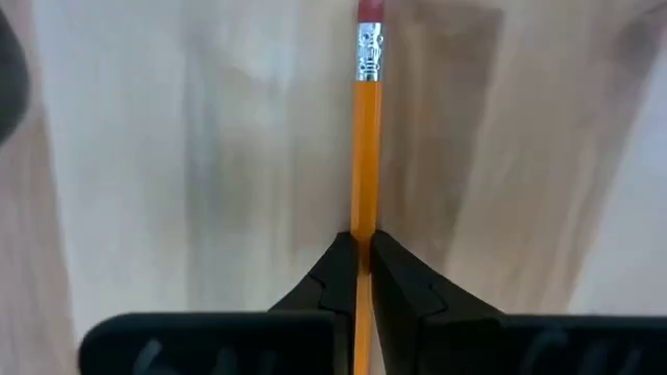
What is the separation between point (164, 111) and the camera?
0.096 m

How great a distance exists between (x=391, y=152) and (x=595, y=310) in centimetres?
9.1

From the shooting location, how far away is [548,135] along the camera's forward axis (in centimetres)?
9.7

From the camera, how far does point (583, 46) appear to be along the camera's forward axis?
91 millimetres

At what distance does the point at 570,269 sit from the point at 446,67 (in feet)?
0.255

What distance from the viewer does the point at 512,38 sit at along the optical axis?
0.090 meters

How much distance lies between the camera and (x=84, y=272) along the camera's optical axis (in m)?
0.110

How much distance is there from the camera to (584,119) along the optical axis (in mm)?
96

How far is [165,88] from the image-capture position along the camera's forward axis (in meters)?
0.094

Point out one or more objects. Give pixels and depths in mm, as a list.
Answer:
- orange pencil (364, 135): 94 mm

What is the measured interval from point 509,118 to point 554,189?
1.07 inches

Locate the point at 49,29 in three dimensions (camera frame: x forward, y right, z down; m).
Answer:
(0.089, -0.077, -0.043)

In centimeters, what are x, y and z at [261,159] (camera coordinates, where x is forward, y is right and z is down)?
(9.9, -2.2, -0.9)

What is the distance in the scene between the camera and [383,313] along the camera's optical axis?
8.4 cm
